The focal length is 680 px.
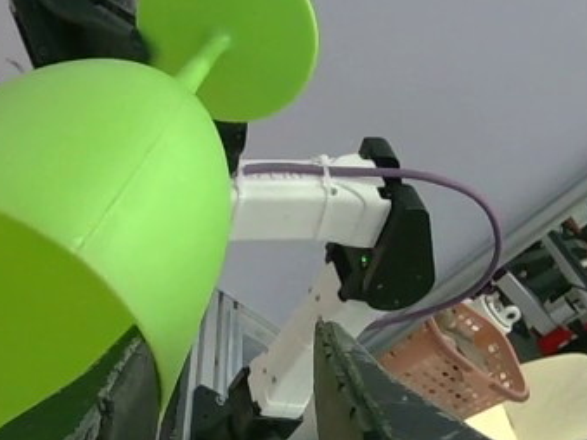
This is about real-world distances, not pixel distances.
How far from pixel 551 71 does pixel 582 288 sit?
371mm

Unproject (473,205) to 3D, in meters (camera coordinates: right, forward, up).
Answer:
(0.259, 1.008, 0.020)

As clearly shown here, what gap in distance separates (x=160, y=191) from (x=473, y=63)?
2.583ft

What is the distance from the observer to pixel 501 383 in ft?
3.939

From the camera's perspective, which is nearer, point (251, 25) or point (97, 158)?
point (97, 158)

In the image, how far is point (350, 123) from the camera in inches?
36.09

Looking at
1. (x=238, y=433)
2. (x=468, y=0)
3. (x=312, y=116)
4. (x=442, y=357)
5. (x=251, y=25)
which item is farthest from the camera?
(x=442, y=357)

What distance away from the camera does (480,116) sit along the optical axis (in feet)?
3.020

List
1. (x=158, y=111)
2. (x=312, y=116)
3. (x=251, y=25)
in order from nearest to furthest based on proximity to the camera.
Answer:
(x=158, y=111) < (x=251, y=25) < (x=312, y=116)

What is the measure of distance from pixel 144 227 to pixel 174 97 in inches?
2.18

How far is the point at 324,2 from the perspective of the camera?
32.41 inches

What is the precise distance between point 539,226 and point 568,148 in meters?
0.118

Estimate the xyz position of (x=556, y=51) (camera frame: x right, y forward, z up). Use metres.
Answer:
(0.324, 0.876, 0.209)

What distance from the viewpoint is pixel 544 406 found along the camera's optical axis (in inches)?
97.72

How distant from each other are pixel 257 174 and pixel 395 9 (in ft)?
1.365

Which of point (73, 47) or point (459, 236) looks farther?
point (459, 236)

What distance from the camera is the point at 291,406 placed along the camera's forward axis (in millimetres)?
710

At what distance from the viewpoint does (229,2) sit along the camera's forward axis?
27.3 cm

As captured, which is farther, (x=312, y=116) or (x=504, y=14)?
(x=312, y=116)

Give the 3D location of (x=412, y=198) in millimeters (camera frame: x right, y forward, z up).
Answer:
(91, 534, 16)

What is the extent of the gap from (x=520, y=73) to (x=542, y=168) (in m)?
0.153

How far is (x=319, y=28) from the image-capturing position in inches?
33.12

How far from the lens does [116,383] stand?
103mm
